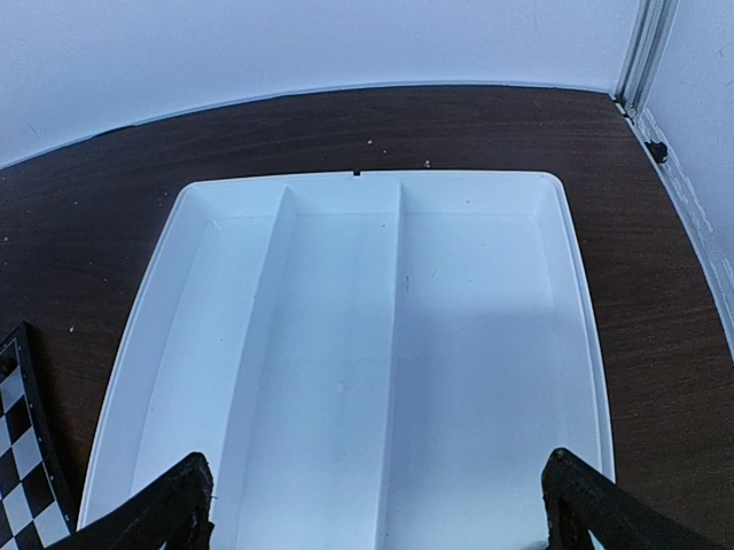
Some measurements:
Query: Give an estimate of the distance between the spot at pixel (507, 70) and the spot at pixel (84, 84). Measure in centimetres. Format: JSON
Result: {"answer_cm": 55}
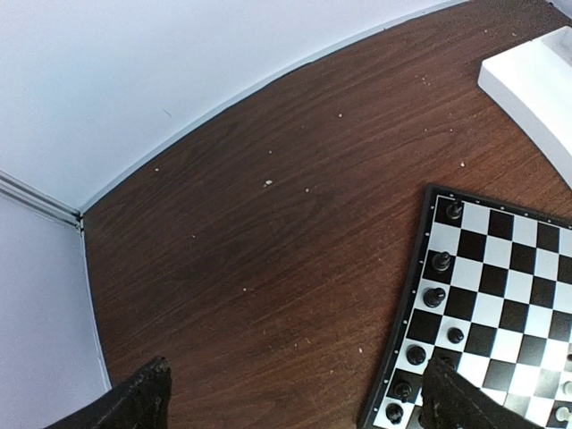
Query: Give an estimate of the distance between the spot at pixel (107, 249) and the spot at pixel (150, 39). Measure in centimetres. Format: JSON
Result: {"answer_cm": 34}
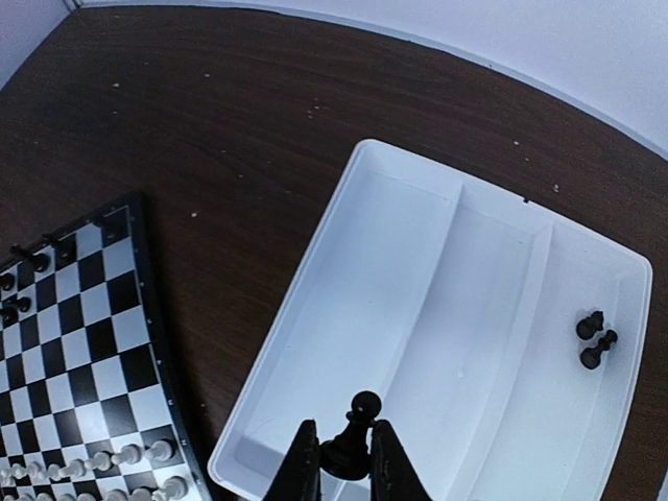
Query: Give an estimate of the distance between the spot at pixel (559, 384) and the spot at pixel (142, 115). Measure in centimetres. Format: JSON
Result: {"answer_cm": 49}
